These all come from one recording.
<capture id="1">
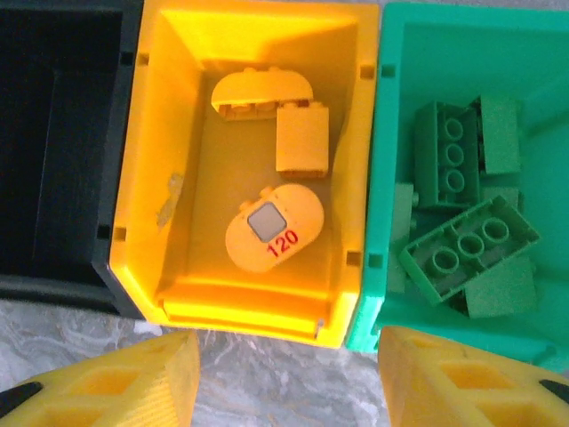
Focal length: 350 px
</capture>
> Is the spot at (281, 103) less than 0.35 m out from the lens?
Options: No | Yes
Yes
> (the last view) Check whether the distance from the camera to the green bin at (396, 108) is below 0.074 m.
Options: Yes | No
No
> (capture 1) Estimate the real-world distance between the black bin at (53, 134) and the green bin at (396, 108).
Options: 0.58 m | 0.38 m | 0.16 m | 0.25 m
0.25 m
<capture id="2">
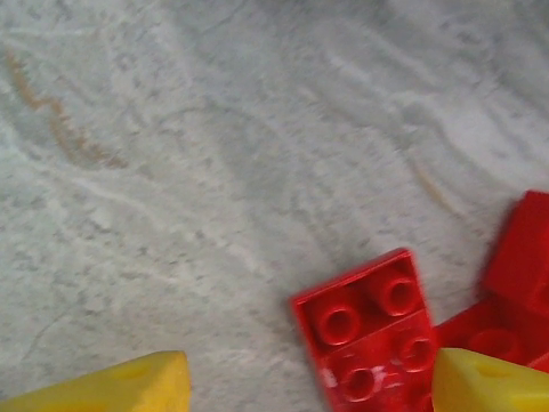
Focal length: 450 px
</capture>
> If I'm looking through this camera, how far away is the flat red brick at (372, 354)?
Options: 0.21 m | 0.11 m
0.11 m
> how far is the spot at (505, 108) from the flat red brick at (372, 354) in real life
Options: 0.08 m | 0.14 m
0.08 m
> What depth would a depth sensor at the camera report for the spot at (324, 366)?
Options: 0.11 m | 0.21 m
0.11 m
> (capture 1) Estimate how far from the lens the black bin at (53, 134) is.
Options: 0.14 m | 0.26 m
0.26 m
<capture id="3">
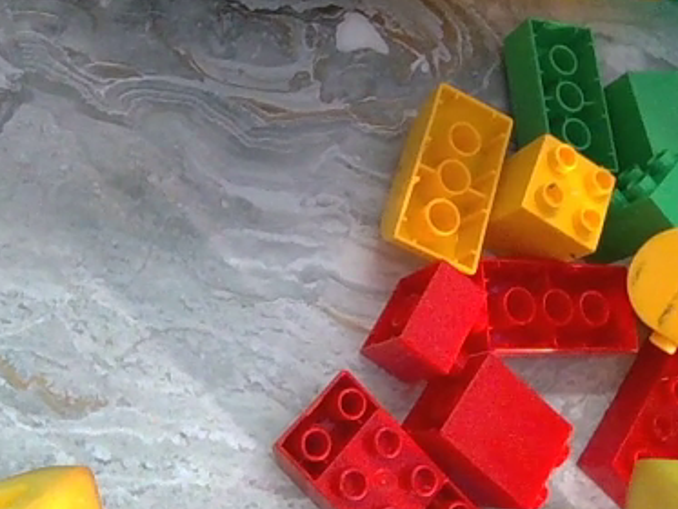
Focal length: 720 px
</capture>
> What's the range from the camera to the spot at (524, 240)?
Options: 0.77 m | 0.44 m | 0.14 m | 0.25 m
0.25 m
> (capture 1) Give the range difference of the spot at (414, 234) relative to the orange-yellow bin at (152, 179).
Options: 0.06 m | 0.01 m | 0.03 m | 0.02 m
0.03 m
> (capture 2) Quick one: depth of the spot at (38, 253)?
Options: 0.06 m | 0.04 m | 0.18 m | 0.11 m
0.11 m
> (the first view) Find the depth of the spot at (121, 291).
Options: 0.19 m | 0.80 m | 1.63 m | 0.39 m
0.19 m
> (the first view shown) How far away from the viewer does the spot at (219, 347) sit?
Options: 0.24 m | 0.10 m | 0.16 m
0.24 m
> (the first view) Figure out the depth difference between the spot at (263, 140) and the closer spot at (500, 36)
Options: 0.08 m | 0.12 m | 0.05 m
0.08 m
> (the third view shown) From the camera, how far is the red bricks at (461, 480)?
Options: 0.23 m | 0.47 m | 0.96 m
0.23 m
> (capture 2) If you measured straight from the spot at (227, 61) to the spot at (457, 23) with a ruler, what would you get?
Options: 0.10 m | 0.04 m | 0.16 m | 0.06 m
0.06 m
